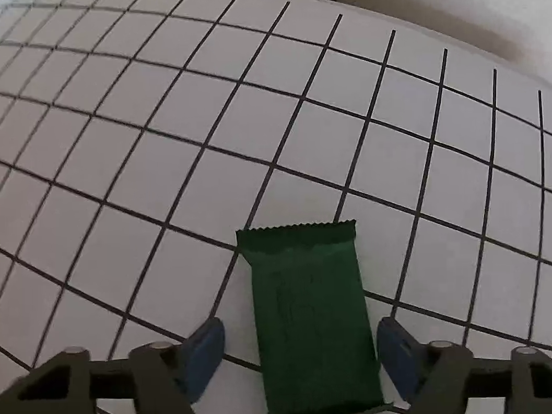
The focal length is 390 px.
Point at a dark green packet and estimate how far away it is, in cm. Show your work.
Pixel: (321, 366)
Endpoints: (257, 332), (367, 317)
Span in the image = sqrt((367 - 257)^2 + (332 - 317)^2) = 111 px
Physical span ≈ 4.6 cm
Distance = focal length * physical span / span in the image = 390 * 4.6 / 111 = 16.2 cm
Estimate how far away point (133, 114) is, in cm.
19.9
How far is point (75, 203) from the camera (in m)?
0.179
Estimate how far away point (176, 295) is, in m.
0.167
